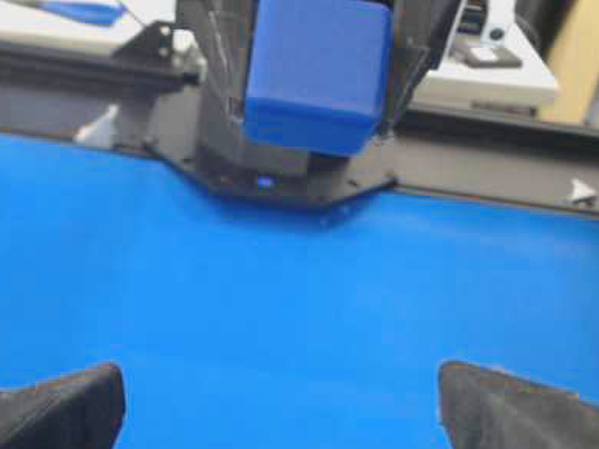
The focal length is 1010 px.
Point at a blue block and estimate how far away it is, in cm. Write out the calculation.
Location: (315, 91)
Edges: (252, 62), (385, 81)
Size in pixels = sqrt((385 - 252)**2 + (81 - 62)**2) = 134 px
Real size ~ 4.1 cm
Distance from the camera = focal length * real size / size in pixels = 1010 * 4.1 / 134 = 30.9 cm
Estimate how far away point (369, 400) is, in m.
0.585
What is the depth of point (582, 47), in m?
2.049
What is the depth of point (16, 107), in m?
0.806
